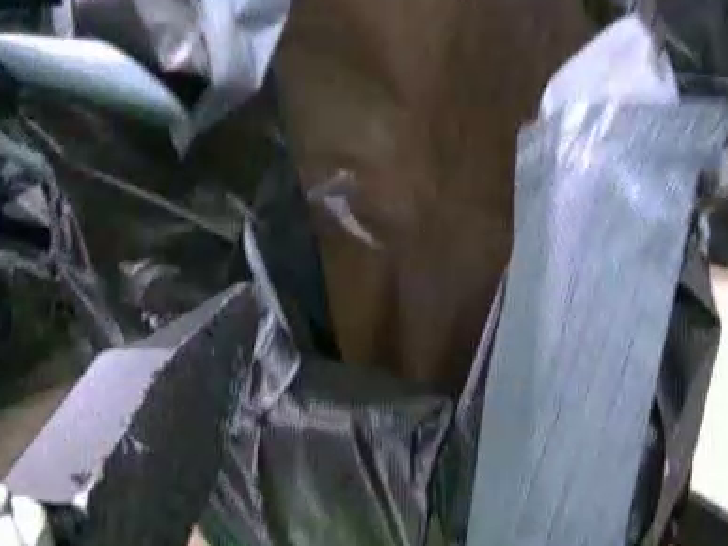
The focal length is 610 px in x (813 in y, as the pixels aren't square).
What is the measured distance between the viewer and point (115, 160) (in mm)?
266

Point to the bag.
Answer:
(476, 345)

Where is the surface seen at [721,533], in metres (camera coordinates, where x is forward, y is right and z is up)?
(0.512, 0.324, -0.178)

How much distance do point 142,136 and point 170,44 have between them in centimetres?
3.0

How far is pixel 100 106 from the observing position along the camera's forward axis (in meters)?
0.257

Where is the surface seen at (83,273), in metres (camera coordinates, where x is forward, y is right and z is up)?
(0.268, -0.113, -0.001)

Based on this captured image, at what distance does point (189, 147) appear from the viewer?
0.262m

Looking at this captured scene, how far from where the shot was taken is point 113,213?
267mm

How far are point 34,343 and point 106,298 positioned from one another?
0.456 m

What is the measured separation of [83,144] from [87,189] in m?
0.014

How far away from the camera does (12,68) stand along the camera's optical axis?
10.10 inches

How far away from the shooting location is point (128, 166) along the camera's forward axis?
0.872 feet

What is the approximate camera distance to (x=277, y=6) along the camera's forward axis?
26.2 cm

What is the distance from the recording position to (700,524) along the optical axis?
20.68 inches
